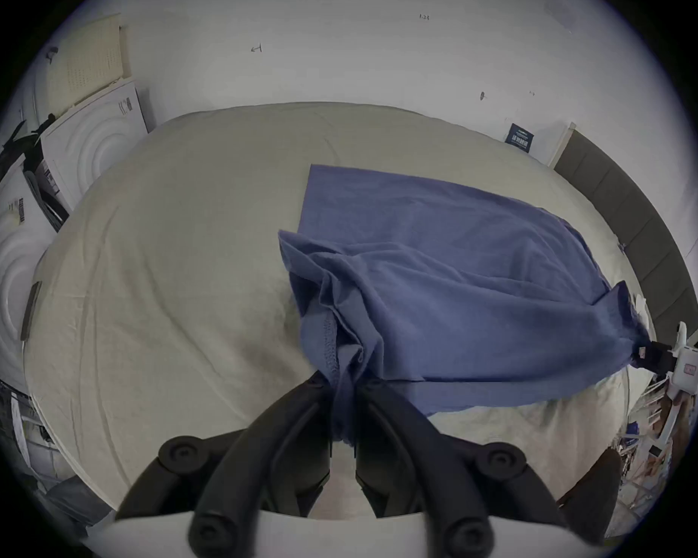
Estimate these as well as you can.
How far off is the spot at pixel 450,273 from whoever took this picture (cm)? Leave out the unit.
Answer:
19.9
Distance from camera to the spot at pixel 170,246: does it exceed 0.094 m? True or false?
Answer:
True.
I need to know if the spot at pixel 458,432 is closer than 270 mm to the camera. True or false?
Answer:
True.
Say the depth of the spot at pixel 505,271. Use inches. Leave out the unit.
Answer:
8.6
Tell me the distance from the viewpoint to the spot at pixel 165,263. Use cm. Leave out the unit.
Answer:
18.6
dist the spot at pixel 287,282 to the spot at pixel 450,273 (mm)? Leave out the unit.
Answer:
158
